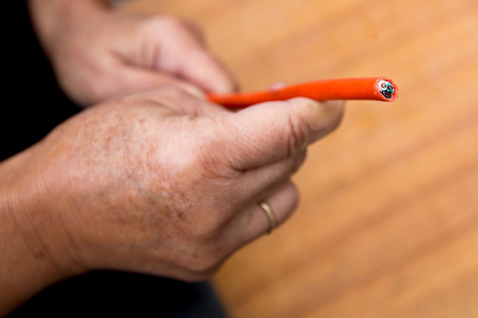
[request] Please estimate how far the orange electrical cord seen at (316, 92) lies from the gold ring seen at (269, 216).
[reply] 7.1 centimetres.
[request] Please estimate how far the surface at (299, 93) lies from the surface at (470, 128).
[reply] 12.3 centimetres.
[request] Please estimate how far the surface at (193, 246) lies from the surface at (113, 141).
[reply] 6.0 centimetres.
